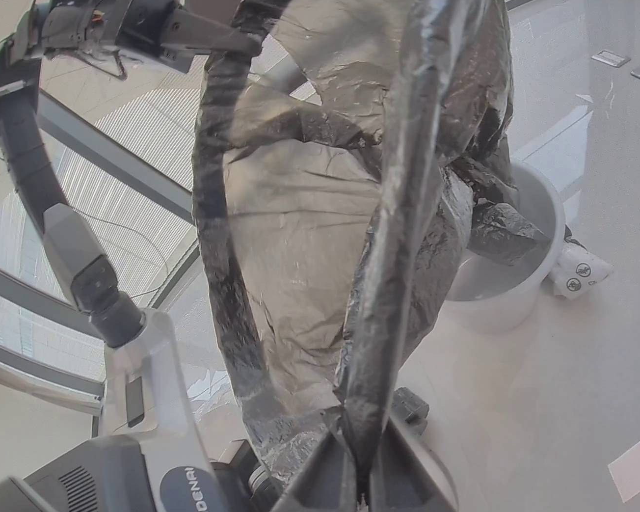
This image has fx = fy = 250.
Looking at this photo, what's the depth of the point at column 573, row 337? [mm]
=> 281 mm
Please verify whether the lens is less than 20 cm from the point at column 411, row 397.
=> Nope
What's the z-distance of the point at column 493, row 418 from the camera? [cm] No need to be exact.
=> 31 cm
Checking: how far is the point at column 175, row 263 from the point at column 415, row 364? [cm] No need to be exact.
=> 164 cm
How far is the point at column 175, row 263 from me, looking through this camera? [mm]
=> 1604 mm
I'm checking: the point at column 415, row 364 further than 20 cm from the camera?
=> Yep
